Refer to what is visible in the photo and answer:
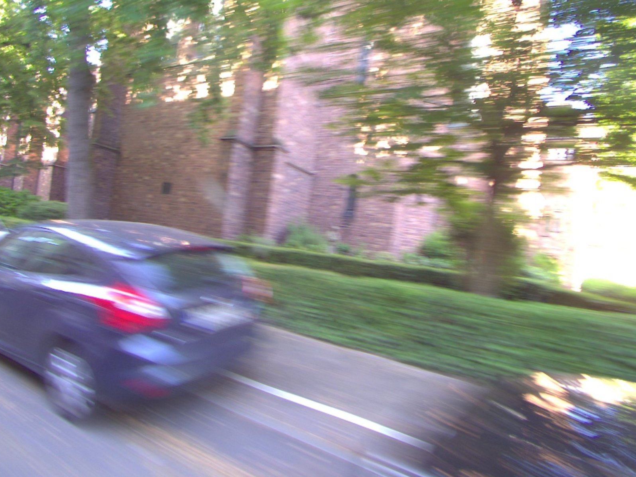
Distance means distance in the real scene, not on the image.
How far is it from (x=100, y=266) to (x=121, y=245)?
215 mm

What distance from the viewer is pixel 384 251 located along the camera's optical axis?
1763cm

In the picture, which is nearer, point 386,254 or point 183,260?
point 183,260

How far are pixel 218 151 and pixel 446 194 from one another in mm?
11712

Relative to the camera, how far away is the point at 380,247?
1856 centimetres

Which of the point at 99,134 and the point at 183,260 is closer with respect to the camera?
the point at 183,260

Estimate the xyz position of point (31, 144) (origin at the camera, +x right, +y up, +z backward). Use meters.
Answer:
(-10.37, 3.25, -13.99)

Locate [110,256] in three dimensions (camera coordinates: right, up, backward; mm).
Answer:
(-1612, -139, -3003)

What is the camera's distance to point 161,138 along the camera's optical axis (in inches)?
773

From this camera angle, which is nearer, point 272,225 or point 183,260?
point 183,260

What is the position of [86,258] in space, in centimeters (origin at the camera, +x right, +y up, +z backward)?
(-189, -16, -315)

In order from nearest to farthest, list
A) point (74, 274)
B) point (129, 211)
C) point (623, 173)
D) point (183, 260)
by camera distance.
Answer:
1. point (74, 274)
2. point (183, 260)
3. point (623, 173)
4. point (129, 211)

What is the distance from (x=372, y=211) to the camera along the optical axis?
62.0 feet

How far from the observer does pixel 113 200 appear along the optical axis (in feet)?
69.8

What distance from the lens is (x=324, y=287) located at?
5617 millimetres

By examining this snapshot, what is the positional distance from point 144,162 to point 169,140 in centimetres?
206

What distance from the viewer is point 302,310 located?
19.0 feet

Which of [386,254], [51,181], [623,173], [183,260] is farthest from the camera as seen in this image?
[51,181]

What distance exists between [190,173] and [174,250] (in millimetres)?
16156

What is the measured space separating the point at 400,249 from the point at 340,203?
3.66 metres

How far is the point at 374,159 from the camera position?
548cm

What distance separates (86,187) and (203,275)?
8894 mm

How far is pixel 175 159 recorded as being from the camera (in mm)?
18960
